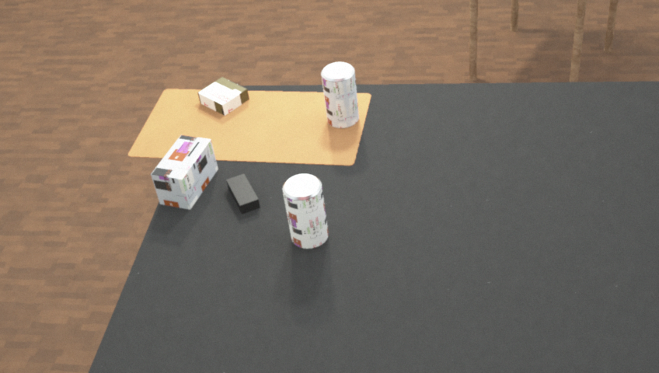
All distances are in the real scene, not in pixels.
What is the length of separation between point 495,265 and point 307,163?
441 millimetres

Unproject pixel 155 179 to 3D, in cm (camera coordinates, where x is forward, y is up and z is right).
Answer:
(155.9, 1.4, -32.2)

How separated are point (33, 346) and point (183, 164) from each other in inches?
43.97

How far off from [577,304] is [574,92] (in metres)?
0.574

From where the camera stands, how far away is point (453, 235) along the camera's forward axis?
1462 millimetres

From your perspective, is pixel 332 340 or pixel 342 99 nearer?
pixel 332 340

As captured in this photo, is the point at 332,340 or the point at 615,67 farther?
the point at 615,67

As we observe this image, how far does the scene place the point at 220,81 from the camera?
1.847m

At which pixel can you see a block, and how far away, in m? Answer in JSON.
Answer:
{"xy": [243, 193], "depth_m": 1.568}

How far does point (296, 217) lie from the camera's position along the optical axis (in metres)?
1.422

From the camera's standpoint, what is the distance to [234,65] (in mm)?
3407

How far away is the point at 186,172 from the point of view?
154.8 centimetres

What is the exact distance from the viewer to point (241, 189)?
1579 millimetres

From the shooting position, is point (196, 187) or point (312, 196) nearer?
point (312, 196)

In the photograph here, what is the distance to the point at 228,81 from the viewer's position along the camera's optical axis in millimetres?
1846

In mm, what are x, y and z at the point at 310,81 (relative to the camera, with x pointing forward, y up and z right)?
(3262, 404, -74)

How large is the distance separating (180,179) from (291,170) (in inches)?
8.83

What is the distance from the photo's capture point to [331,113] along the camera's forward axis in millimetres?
1701
